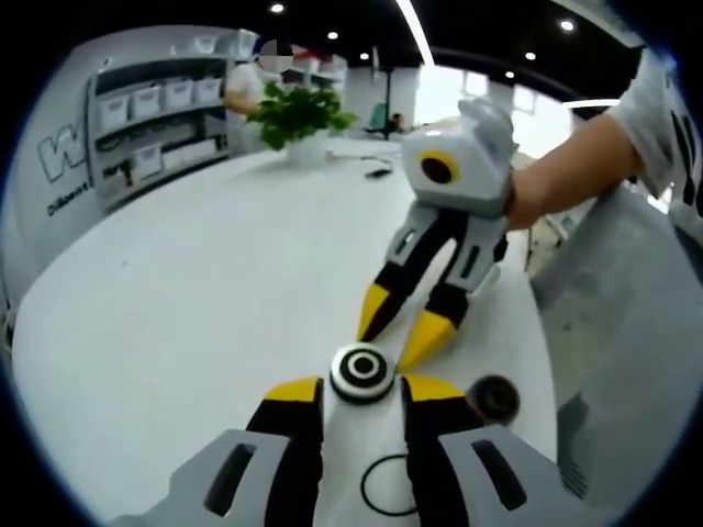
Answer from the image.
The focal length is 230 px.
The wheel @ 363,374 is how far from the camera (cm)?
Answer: about 13.6 centimetres
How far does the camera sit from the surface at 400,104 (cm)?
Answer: about 363.5 centimetres
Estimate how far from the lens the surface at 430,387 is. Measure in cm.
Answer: about 9.1 centimetres
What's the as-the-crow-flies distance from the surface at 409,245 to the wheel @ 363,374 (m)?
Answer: about 0.104 metres
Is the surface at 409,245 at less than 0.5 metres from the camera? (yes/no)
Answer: yes
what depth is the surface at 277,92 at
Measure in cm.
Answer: about 58.1 centimetres
